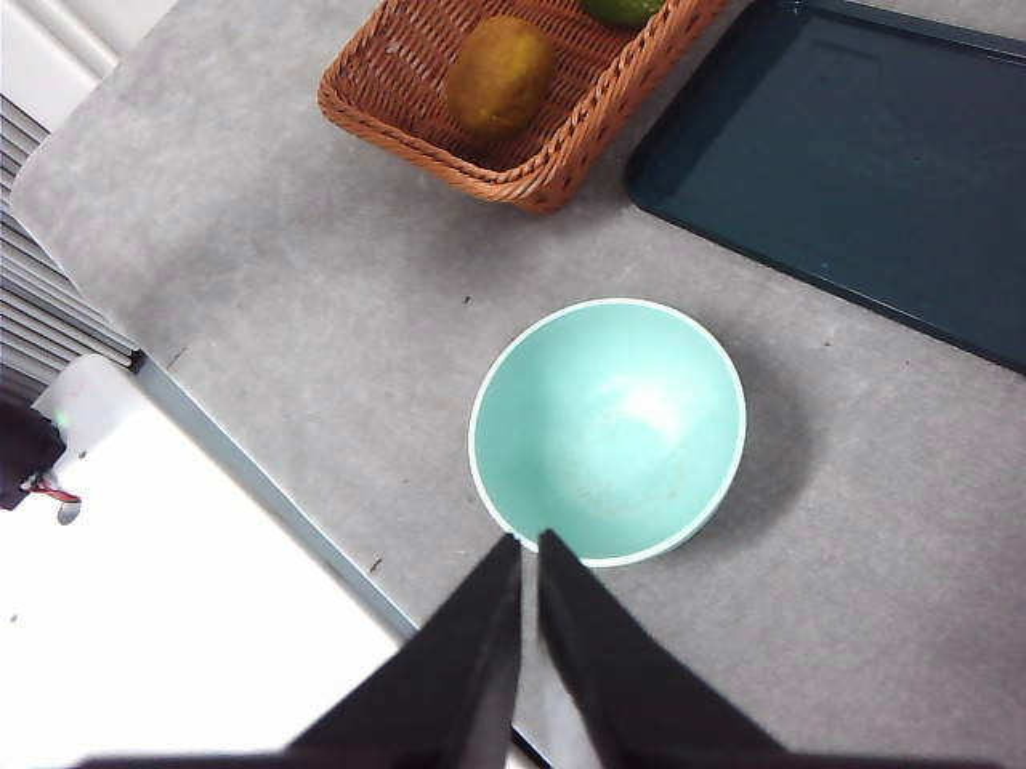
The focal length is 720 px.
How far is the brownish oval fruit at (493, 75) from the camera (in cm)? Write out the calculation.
Physical size ≈ 5.9 cm
Opposite edges: (455, 56), (542, 100)
Apparent size = √((542 − 455)² + (100 − 56)²) = 97 px
Distance = focal length × physical size / apparent size = 720 × 5.9 / 97 = 43.8 cm
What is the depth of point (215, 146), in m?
0.567
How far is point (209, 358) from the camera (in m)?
0.476
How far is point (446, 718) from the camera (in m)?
0.071
